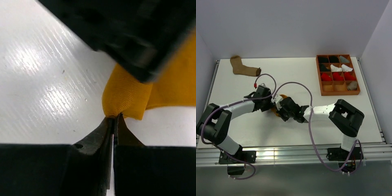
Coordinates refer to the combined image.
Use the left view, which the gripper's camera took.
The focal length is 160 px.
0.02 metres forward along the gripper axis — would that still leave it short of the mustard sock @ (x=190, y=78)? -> Yes.
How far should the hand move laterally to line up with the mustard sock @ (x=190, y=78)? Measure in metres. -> Right 0.079 metres.
